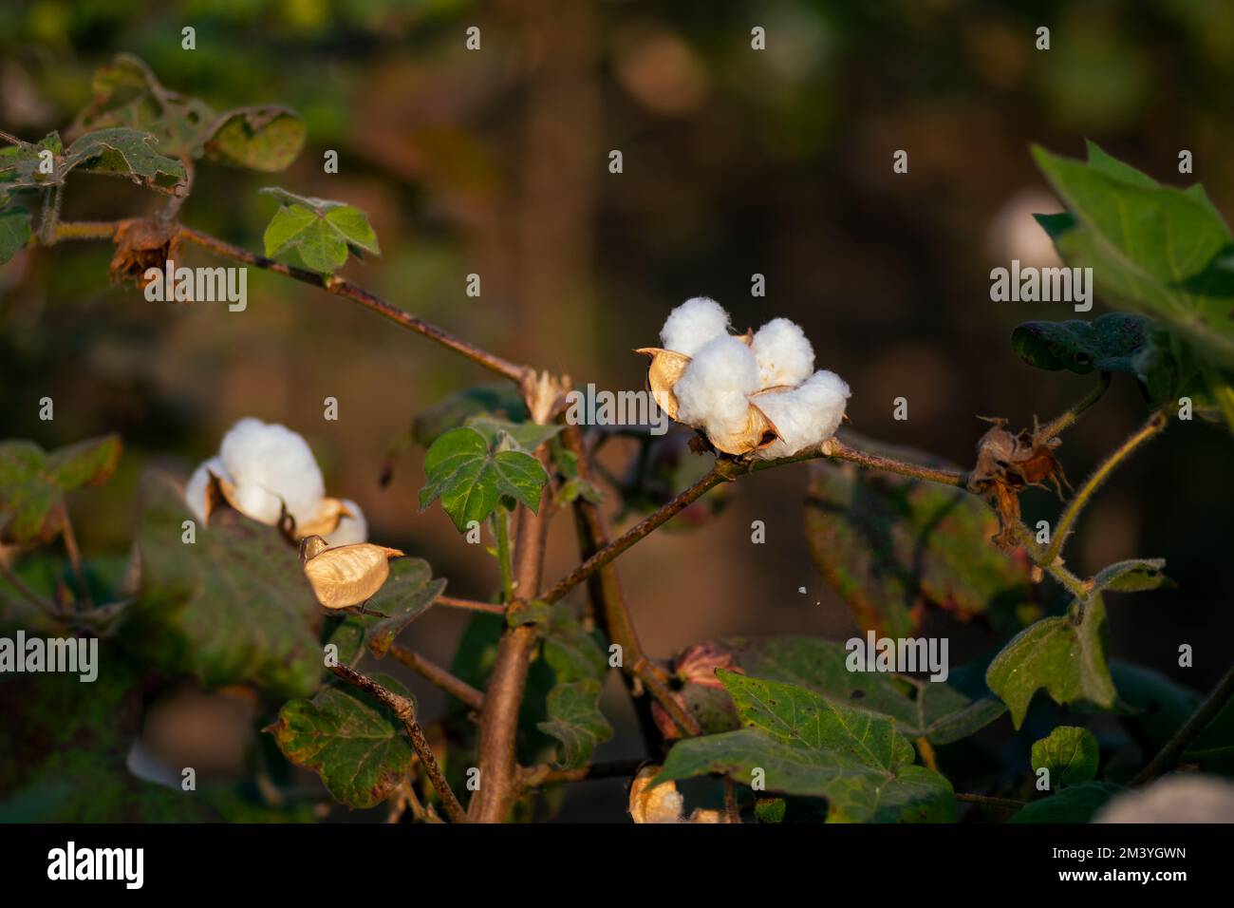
what is distance of the open cotton boll @ (x=271, y=471) to the camera
1) 106.2 in 2) 30.4 in 3) 56.8 in 4) 198.4 in
2
Depth estimate for the thin branch @ (x=325, y=286), please.
1) 54.0 in 2) 29.2 in 3) 15.7 in 4) 100.1 in
2
Who's farther from the camera here, the brown woody stem @ (x=412, y=732) or the green leaf @ (x=844, y=689)?
1) the green leaf 2) the brown woody stem
1
Find the distance between the spot at pixel (x=264, y=452) and the camera.
1) 95.2 in 2) 65.1 in 3) 44.6 in 4) 30.5 in
4
Which is closer to where the photo was taken from, the spot at pixel (x=100, y=777) or the spot at pixel (x=306, y=666)?
1) the spot at pixel (x=306, y=666) 2) the spot at pixel (x=100, y=777)
1
Find the depth of the dried seed pod @ (x=345, y=571).
1) 26.6 in 2) 15.5 in 3) 9.0 in
1
Calculate the distance from the spot at pixel (x=306, y=666) to the dried seed pod @ (x=345, y=571).
1) 1.9 in 2) 2.8 in 3) 4.1 in
1
If you measured straight from the thin branch @ (x=325, y=286) to the open cotton boll @ (x=271, y=471) with a ruler, what would you get?
1) 3.4 in 2) 1.8 in
1
